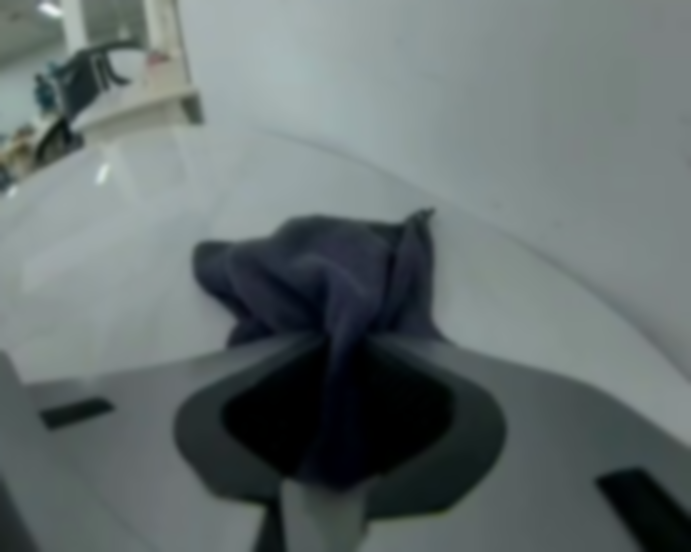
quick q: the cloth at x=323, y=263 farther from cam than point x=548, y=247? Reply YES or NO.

NO

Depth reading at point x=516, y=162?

around 135 mm

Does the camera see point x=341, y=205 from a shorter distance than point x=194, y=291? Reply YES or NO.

NO

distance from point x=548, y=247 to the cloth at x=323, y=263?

around 159 mm

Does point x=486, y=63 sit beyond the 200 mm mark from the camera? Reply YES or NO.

NO

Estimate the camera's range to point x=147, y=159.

around 276 mm

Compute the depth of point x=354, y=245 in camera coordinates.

around 129 mm

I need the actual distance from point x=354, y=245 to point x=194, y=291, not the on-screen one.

around 109 mm

